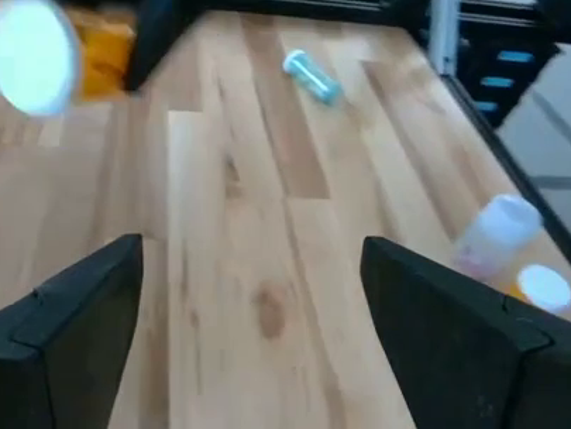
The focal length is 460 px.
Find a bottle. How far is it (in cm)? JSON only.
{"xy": [506, 225], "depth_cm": 30.1}
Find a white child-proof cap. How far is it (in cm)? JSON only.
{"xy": [544, 287], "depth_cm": 26.5}
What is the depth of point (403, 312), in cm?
8.8
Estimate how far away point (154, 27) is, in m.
0.207
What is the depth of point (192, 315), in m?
0.287
